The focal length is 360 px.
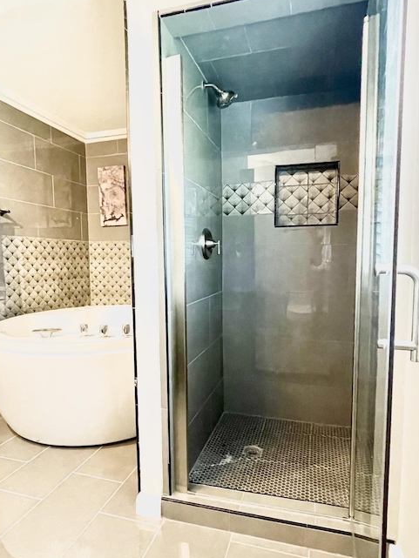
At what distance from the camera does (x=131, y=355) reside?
2.05 meters

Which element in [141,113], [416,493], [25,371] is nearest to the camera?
[416,493]

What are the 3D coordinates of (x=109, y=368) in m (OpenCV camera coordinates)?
(-0.57, 0.52, 2.02)

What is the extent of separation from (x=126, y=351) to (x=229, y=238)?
3.59ft

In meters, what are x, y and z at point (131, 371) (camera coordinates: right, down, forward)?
(-0.46, 0.55, 2.07)

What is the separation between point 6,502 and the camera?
1.64 metres

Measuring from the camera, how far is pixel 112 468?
191 cm

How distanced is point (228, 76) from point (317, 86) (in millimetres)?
580

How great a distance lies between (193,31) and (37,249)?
2336 mm

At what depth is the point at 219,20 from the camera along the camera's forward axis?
1.53 metres

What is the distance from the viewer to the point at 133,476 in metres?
1.84

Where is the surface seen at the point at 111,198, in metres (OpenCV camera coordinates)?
(-1.01, -0.81, 3.77)

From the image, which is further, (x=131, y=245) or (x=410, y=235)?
(x=131, y=245)

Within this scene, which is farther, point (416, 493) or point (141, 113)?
point (141, 113)

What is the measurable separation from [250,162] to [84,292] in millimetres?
2252

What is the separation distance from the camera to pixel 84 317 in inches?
129

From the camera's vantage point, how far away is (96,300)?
3870mm

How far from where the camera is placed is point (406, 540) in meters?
1.16

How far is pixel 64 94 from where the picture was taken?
2.97m

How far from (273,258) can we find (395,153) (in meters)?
1.84

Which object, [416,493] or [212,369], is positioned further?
[212,369]

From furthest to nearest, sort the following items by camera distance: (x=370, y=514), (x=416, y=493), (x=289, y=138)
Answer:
(x=289, y=138), (x=416, y=493), (x=370, y=514)

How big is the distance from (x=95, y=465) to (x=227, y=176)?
203 centimetres
